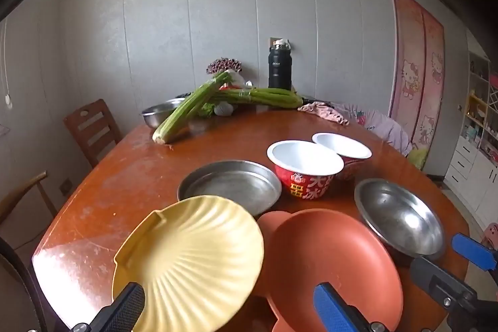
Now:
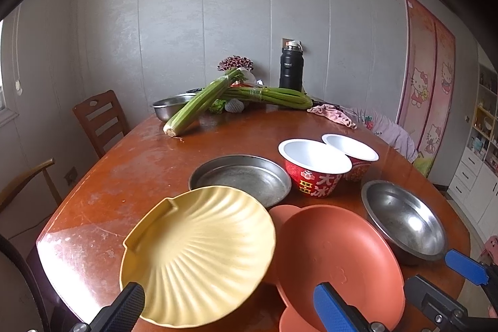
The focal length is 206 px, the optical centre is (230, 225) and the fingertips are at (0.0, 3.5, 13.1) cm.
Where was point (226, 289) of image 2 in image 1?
[216, 303]
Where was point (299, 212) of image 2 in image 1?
[290, 217]
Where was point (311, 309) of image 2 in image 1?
[305, 317]
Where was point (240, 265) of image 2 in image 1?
[230, 278]
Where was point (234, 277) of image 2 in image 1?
[224, 290]
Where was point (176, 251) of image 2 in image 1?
[166, 265]
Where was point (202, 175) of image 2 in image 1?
[192, 183]
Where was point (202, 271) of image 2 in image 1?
[193, 284]
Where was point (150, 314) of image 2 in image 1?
[143, 330]
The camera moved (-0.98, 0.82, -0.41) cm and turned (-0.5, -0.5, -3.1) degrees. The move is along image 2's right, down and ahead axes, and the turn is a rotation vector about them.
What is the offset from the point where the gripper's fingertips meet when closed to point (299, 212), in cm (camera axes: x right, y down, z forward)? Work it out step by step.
Match in image 1: (290, 217)
Lens distortion: small
Corrected for the turn = (290, 217) rotated by (0.5, 0.5, 3.1) degrees = (292, 218)
Disparity in x = 292 - 299 = -7 px, too small to triangulate
Estimated depth ~ 21.0 cm
Right of the camera ~ 7.3 cm
Down from the camera ~ -1.4 cm
Offset = (right, down, depth) - fingertips = (7.3, -1.4, 21.0) - (0.0, 3.5, 13.1) = (7.3, -4.9, 7.9) cm
Would closing now pinch that exact spot? no
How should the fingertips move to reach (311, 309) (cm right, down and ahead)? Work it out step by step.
Match in image 1: (305, 317)
Lens distortion: too large to triangulate
Estimated depth ~ 15.3 cm
Right of the camera ~ 6.8 cm
Down from the camera ~ 7.0 cm
Offset = (right, down, depth) - fingertips = (6.8, 7.0, 15.3) - (0.0, 3.5, 13.1) = (6.8, 3.5, 2.2) cm
Would closing now pinch that exact spot? no
